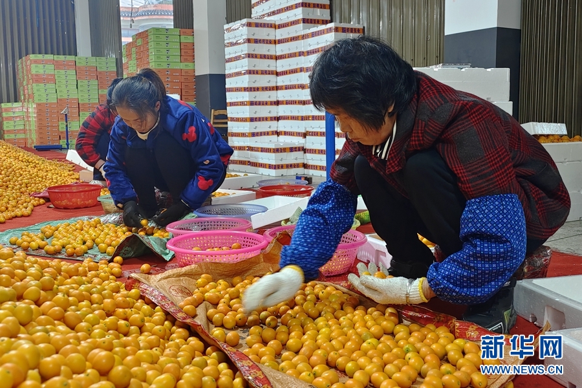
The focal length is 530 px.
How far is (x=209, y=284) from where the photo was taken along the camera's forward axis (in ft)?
6.61

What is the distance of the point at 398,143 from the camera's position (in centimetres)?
155

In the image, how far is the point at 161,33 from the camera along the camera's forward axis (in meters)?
9.66

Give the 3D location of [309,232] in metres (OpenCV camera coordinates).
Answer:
(0.06, 0.13, 1.78)

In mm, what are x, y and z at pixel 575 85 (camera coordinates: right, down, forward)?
(2475, -949, 4582)

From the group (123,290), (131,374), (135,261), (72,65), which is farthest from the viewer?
(72,65)

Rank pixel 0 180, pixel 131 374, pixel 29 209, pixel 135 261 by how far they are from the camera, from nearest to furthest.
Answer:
pixel 131 374 < pixel 135 261 < pixel 29 209 < pixel 0 180

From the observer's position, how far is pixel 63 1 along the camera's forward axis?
15.8m

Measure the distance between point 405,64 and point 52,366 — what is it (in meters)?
1.16

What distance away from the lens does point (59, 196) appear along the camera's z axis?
172 inches

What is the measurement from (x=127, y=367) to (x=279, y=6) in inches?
255

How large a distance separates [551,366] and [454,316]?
0.40m

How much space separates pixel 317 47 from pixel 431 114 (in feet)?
15.9

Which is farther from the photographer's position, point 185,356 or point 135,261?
point 135,261

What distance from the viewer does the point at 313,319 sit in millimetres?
1806

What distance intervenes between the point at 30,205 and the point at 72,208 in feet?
1.08

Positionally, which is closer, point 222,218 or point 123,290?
point 123,290

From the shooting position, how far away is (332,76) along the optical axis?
1424mm

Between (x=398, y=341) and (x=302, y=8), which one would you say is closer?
(x=398, y=341)

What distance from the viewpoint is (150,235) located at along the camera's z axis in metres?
3.17

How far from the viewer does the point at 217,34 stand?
9.26 meters

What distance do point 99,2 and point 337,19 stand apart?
11.2 m

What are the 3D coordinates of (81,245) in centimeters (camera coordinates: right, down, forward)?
(-114, 28, 287)
